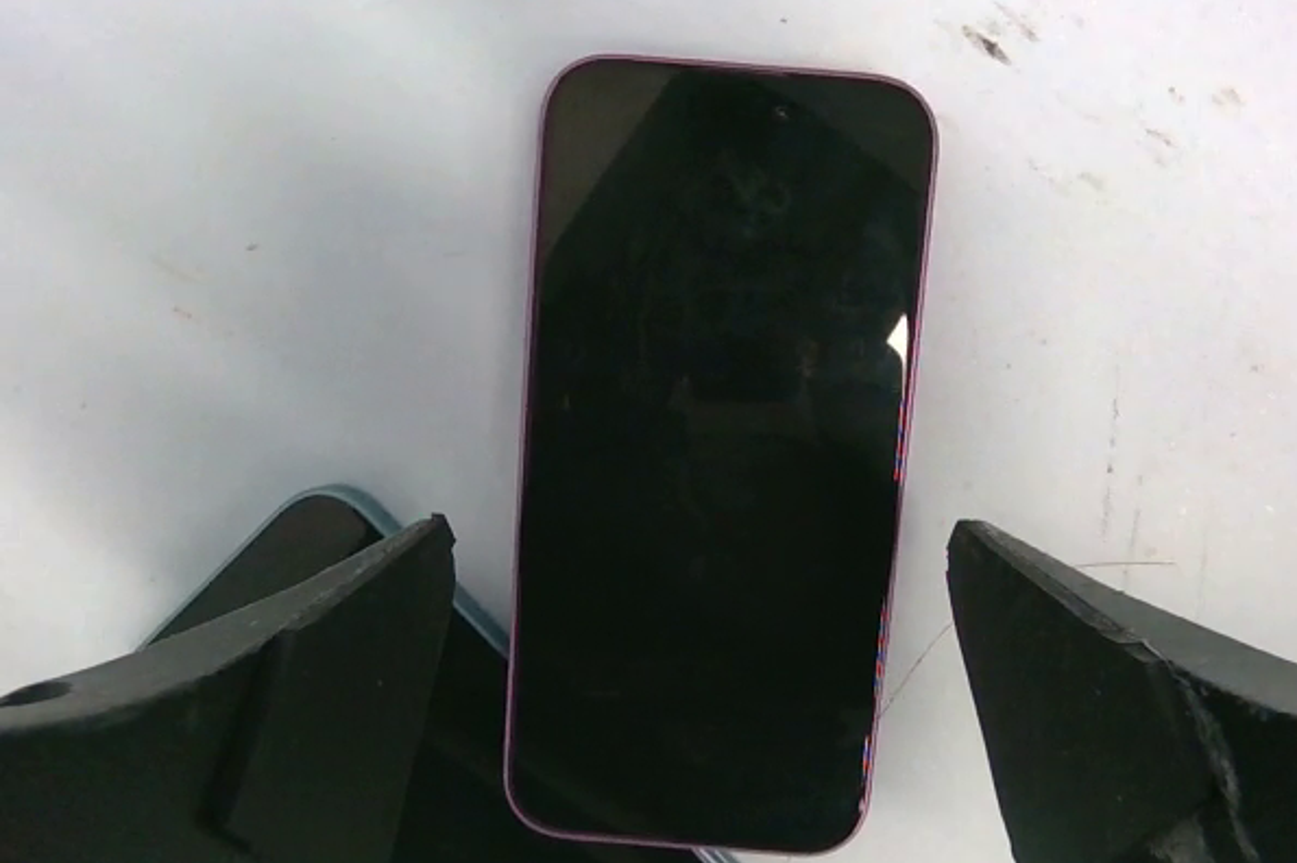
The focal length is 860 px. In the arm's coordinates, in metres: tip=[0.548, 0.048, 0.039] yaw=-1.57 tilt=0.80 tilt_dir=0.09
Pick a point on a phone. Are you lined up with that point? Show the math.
Phone: at (733, 214)
Going straight down, the gripper lands at: (708, 528)
Gap right in the picture ≈ 0.006 m
Gap up in the picture ≈ 0.059 m
Picture right, in the arm's axes = (cos(yaw), sin(yaw)) = (cos(-1.57), sin(-1.57)) = (0.001, -1.000)
Picture up, in the arm's axes = (-sin(yaw), cos(yaw)) = (1.000, 0.001)
Move = gap right × picture right + gap up × picture up = 0.006 × (0.001, -1.000) + 0.059 × (1.000, 0.001) = (0.059, -0.006) m
New position = tip + move = (0.548, 0.048) + (0.059, -0.006) = (0.607, 0.042) m
Length of the move = √(0.059² + (-0.006)²) = 0.059 m
Lined up (within 0.02 m)? 0.059 ≥ 0.02, so no
